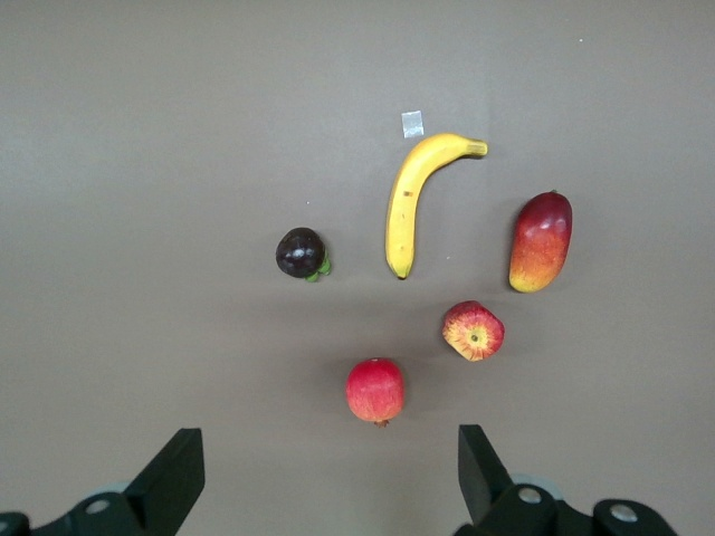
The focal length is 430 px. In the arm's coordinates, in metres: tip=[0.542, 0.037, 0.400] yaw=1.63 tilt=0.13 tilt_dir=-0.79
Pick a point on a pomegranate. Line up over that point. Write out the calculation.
Pomegranate: pixel (374, 391)
Spot straight below the gripper: (383, 266)
Gap right in the image ≈ -0.008 m
Gap up in the image ≈ -0.141 m
Image right, in the arm's axes = (cos(yaw), sin(yaw)) = (cos(1.63), sin(1.63)) = (-0.059, 0.998)
Image up, in the arm's axes = (-sin(yaw), cos(yaw)) = (-0.998, -0.059)
Move = gap right · image right + gap up · image up = -0.008 · (-0.059, 0.998) + (-0.141) · (-0.998, -0.059) = (0.141, 0.000) m
New position = tip + move = (0.542, 0.037) + (0.141, 0.000) = (0.683, 0.037) m
Distance to move = √(0.141² + 0.000²) = 0.141 m
Lined up already (within 0.02 m)? 0.141 ≥ 0.02, so no
